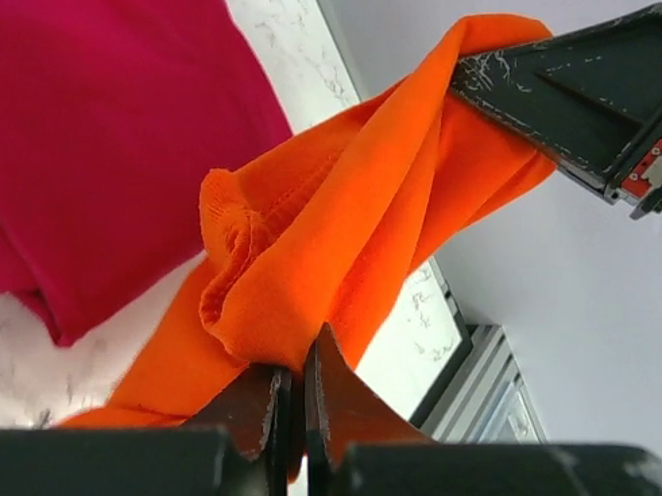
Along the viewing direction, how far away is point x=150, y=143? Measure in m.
0.305 metres

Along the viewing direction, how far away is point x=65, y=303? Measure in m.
0.261 metres

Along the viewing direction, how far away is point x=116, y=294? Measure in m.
0.288 metres

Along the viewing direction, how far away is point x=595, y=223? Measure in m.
0.490 metres

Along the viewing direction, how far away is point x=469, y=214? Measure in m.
0.226 metres

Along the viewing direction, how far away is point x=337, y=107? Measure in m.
0.460 metres

